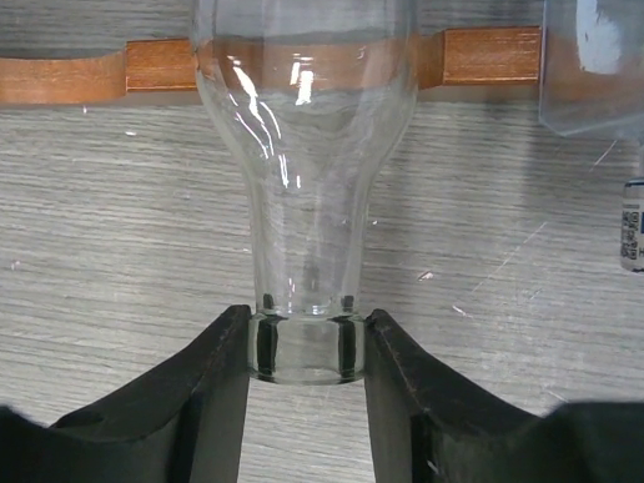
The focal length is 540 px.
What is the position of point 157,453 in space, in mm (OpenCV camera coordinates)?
(-19, 24, 61)

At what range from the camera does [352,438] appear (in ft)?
0.677

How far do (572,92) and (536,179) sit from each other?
5.5 cm

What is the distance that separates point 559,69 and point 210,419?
0.120 metres

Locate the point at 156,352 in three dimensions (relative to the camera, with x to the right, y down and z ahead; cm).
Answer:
(-6.7, 4.5, 21.7)

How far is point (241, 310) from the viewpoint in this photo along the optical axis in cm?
14.9

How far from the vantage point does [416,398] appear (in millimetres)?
83

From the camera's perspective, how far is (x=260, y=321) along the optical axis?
12.9cm

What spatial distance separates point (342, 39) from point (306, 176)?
32 mm

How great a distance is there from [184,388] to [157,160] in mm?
140

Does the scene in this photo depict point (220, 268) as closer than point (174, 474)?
No

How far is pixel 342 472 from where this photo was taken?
208 mm

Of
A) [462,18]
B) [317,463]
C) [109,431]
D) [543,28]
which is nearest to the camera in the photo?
[109,431]

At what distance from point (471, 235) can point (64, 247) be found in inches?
6.36

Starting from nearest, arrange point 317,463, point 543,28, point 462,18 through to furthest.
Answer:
point 543,28, point 462,18, point 317,463

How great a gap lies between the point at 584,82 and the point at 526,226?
2.65 inches

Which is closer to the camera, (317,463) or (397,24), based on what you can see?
(397,24)

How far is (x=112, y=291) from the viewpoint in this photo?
0.715 ft

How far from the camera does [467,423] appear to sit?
0.235ft

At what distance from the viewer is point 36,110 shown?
8.53 inches

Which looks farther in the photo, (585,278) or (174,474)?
(585,278)

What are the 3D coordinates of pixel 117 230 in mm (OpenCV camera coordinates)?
(-82, -4, 216)

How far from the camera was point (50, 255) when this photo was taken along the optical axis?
0.221 meters
